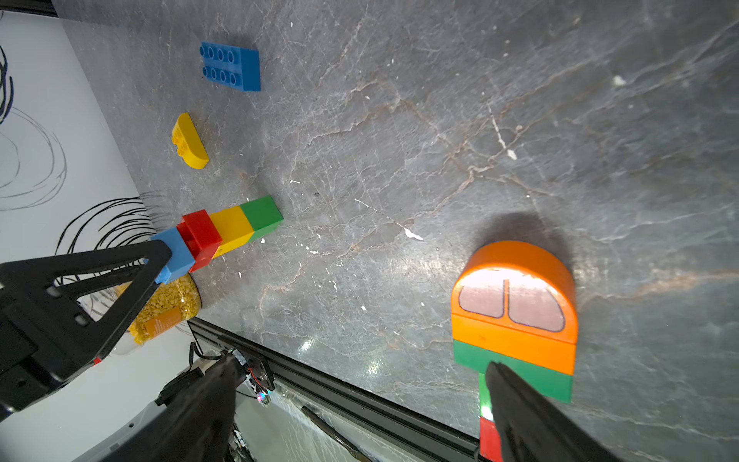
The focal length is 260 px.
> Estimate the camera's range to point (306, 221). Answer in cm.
27.7
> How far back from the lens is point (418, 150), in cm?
18.0
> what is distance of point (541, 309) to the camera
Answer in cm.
13.6
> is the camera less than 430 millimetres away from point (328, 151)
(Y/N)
Y.
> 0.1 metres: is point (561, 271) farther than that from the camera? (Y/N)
Y.
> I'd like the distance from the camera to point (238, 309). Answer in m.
0.476
